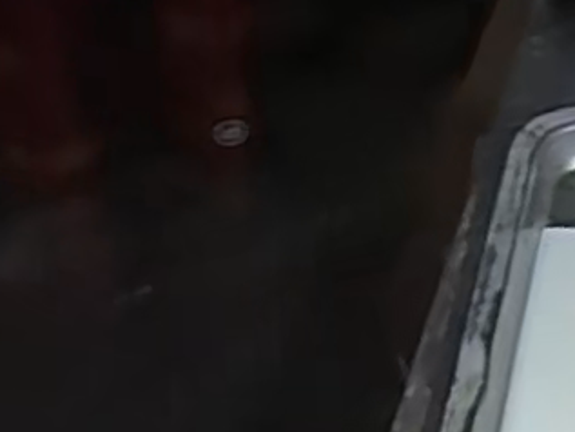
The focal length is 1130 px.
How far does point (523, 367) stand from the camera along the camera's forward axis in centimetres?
40.9

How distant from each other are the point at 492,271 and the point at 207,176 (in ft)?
1.001

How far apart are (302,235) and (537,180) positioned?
0.263 m

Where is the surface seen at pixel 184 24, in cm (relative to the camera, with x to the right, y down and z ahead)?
(-5.9, -10.8, 63.1)

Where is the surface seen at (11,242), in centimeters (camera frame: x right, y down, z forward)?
(-18.0, 1.7, 73.3)

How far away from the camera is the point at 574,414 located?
0.400m

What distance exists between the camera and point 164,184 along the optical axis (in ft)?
2.321

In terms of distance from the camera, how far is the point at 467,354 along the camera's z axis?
1.335ft

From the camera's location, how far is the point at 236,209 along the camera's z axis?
2.327 ft

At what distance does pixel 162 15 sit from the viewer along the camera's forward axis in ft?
2.063

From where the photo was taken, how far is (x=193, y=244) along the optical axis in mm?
725

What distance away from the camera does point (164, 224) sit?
2.368ft

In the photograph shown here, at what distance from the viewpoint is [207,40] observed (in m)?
0.637

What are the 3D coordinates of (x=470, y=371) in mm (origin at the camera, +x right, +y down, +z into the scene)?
(64, 54, 403)
